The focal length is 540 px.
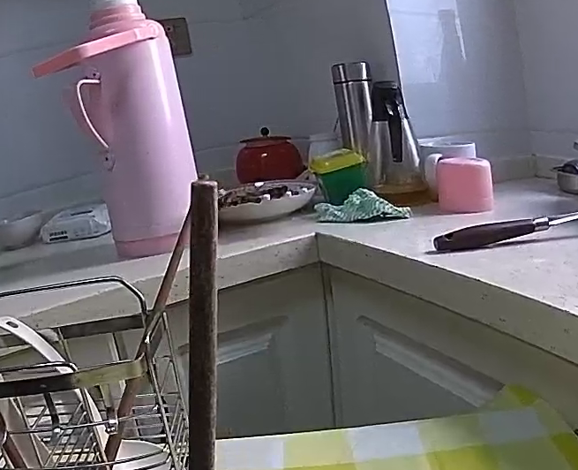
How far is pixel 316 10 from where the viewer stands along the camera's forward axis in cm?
101.0

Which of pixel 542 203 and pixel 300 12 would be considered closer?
pixel 542 203

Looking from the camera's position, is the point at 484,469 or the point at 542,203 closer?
the point at 484,469

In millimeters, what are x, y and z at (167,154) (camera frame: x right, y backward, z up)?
(-158, -711, 111)

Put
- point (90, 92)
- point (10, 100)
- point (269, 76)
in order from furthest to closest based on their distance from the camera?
point (269, 76) → point (10, 100) → point (90, 92)

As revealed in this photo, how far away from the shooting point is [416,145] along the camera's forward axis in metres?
0.804

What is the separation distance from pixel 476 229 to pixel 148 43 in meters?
0.463

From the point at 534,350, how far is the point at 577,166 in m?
0.518

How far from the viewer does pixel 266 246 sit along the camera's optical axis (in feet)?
2.262

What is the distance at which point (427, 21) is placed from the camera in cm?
88.9

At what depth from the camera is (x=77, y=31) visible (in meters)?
1.092

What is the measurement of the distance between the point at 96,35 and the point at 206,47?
609 millimetres

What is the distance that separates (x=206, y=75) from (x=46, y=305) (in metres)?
0.814

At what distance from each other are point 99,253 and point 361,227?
0.386 m

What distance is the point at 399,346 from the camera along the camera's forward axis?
2.155 ft

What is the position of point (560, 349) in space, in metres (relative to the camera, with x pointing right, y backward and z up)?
(0.225, -0.400, -0.080)

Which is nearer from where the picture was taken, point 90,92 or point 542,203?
point 90,92

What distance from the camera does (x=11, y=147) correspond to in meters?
1.058

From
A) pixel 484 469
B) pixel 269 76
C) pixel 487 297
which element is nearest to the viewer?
pixel 484 469

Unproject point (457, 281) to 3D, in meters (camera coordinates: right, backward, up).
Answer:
(0.161, -0.504, -0.038)

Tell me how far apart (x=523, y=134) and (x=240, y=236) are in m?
0.663

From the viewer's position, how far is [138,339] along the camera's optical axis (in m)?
0.646

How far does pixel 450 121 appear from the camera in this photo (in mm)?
936
